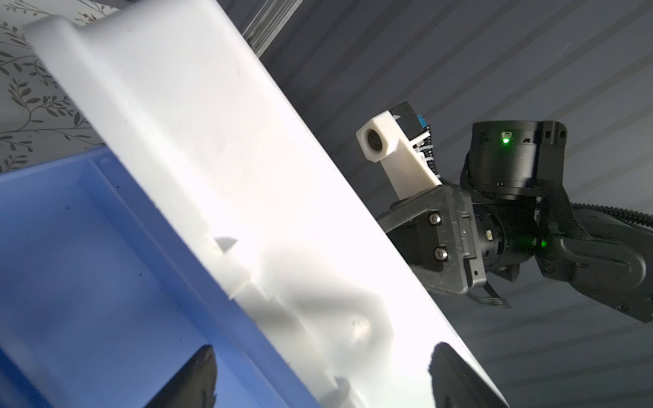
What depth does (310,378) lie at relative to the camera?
101mm

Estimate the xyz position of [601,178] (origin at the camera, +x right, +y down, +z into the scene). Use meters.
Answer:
(0.421, -0.037, 0.442)

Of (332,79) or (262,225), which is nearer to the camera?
(262,225)

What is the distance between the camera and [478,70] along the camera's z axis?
471mm

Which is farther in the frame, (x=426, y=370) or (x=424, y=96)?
(x=424, y=96)

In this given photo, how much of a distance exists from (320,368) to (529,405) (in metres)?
0.707

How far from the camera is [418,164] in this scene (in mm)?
215

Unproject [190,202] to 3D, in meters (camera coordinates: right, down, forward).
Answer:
(-0.044, -0.001, 0.092)

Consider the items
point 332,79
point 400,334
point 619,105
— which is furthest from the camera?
point 332,79

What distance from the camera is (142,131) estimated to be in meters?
0.090

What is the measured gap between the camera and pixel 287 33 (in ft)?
1.940

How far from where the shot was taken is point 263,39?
1.996ft

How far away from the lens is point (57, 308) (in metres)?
0.142

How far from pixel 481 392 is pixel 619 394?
69.7 centimetres

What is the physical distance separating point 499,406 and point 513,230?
0.191 m

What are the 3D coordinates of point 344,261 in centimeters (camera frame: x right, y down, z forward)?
(0.7, 2.0, 11.0)

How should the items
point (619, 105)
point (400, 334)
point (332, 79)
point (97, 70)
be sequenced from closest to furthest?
point (97, 70) < point (400, 334) < point (619, 105) < point (332, 79)

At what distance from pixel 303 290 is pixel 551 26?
0.539 meters

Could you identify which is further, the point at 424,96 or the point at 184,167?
the point at 424,96

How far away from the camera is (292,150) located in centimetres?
10.8

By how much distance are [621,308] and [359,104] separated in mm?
461

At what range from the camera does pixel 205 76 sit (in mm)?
101

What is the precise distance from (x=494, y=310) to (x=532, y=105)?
0.357m
